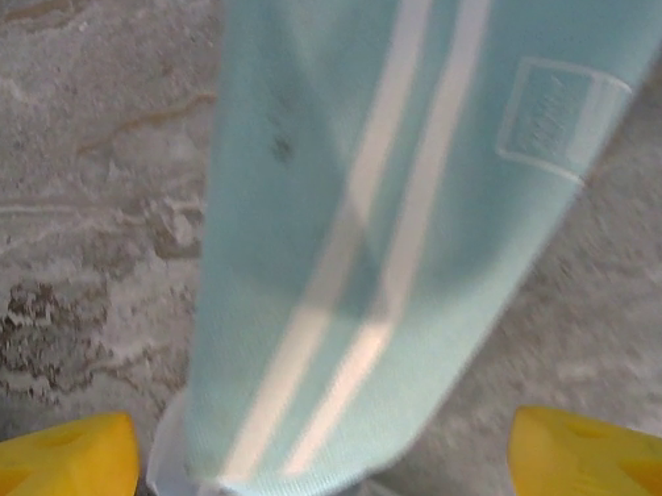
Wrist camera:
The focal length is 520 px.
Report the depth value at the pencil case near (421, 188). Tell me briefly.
Close to 4.5 inches.

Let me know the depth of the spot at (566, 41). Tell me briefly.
Around 4.6 inches.

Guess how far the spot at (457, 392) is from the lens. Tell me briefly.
6.1 inches, roughly.

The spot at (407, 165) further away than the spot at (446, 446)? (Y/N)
N.

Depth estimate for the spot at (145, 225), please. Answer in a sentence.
I'd say 7.2 inches.

